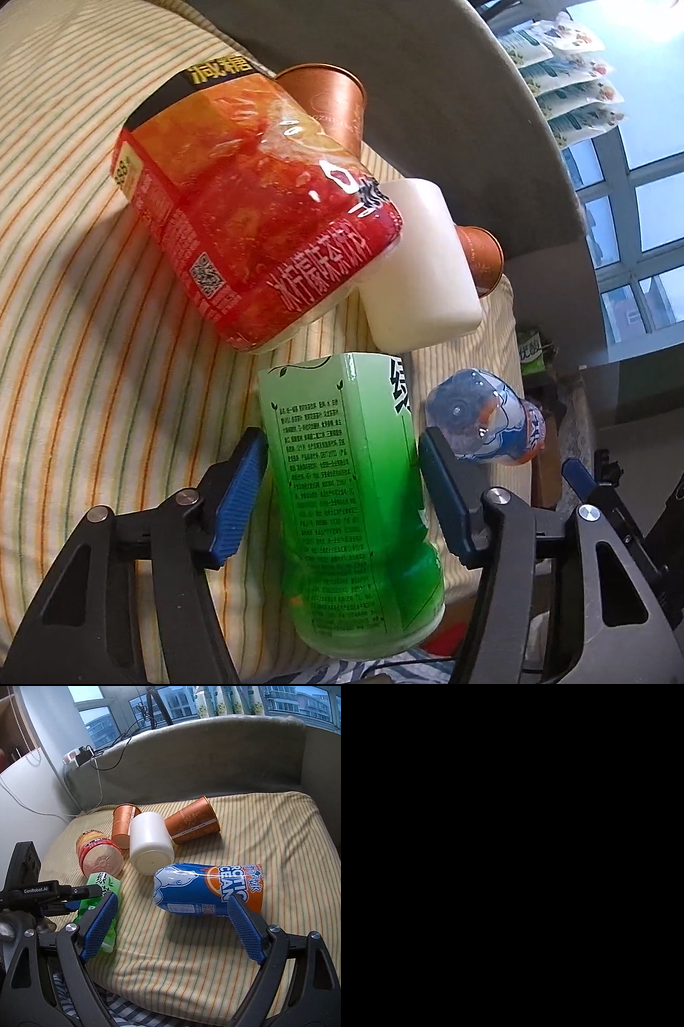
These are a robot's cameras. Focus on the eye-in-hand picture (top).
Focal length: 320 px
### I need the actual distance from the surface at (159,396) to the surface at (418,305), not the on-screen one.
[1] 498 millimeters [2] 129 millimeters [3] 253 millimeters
[2]

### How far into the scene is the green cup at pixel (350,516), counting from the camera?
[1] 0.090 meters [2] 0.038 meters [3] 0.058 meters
[1]

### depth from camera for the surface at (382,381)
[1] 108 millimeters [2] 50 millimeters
[1]

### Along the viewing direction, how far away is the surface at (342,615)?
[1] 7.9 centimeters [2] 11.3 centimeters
[1]

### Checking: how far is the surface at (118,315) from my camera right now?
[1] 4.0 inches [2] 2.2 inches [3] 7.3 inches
[1]

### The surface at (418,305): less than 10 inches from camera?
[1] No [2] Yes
[2]

